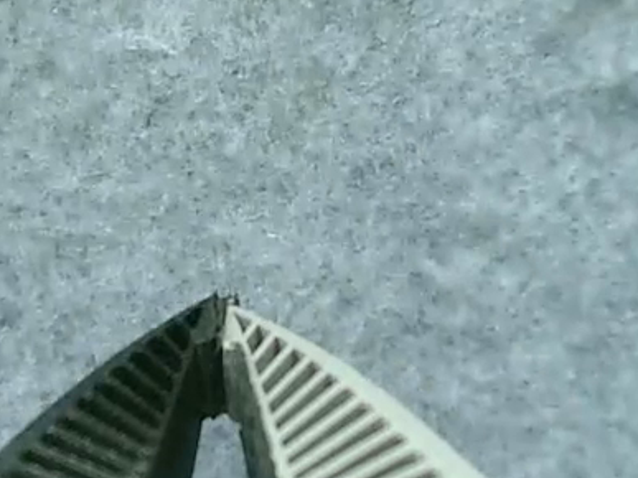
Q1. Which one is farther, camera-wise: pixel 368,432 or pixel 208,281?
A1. It would be pixel 208,281.

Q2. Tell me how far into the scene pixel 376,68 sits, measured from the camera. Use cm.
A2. Maybe 13.5 cm.

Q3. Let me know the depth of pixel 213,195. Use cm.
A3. Estimated at 13.7 cm.

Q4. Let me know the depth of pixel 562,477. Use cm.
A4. 13.0 cm or so.

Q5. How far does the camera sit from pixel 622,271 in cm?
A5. Roughly 13.0 cm from the viewpoint.

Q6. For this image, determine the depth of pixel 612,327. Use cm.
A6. 13.0 cm.

